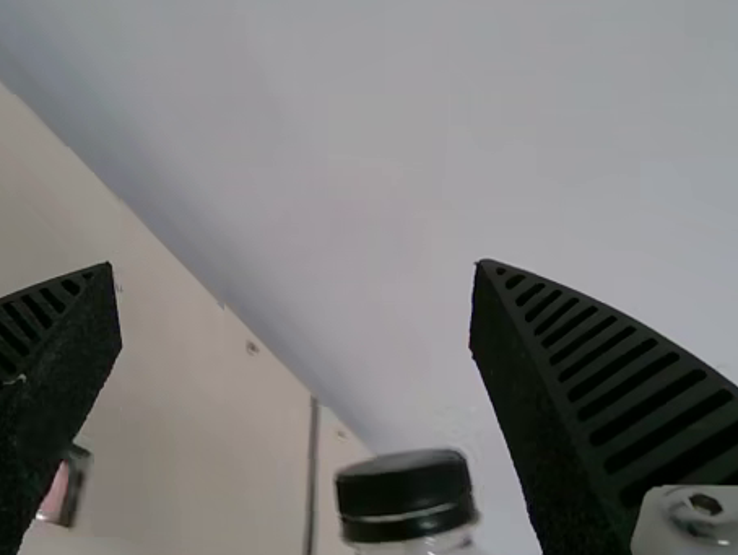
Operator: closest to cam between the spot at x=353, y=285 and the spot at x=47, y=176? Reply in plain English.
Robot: For the spot at x=353, y=285 versus the spot at x=47, y=176, closer to the camera is the spot at x=47, y=176.
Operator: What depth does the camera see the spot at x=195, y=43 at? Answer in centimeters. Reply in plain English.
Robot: The camera is separated from the spot at x=195, y=43 by 46.3cm.
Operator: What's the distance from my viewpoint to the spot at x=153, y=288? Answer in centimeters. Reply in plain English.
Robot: Measured from the camera, the spot at x=153, y=288 is 55.9cm away.
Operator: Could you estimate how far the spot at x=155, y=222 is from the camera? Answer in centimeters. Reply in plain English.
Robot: In this image, the depth of the spot at x=155, y=222 is roughly 62.4cm.
